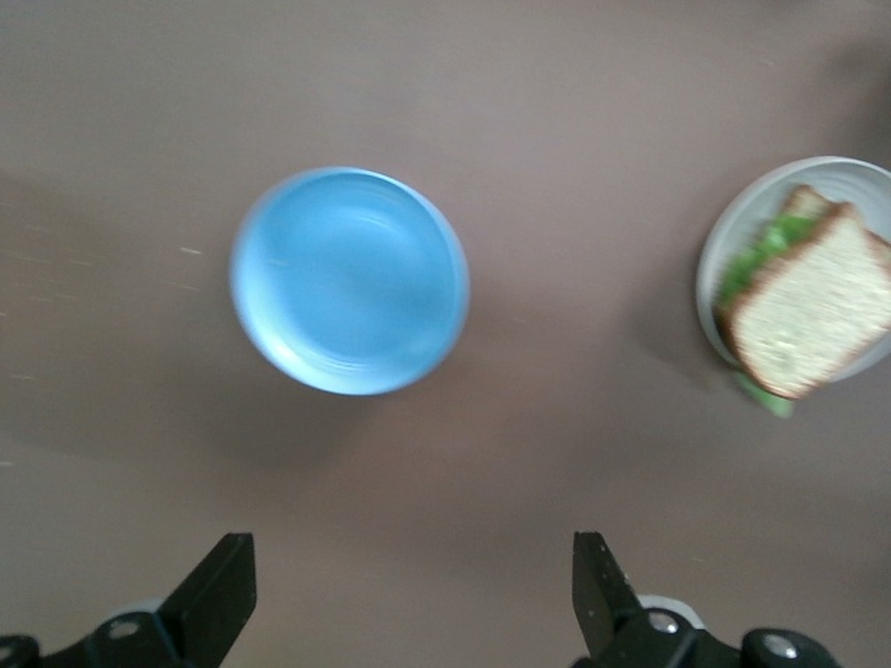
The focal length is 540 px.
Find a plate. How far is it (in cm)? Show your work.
Location: (351, 284)
Edges: (231, 281), (468, 281)
Span in pixels = 468 - 231 = 237 px
Real span ≈ 20.7 cm
Depth = focal length × real span / span in pixels = 540 × 20.7 / 237 = 47.2 cm
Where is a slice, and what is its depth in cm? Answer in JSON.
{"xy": [815, 306], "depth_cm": 45.2}
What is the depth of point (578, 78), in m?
0.445
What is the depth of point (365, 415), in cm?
52.7
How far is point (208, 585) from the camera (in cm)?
12.1
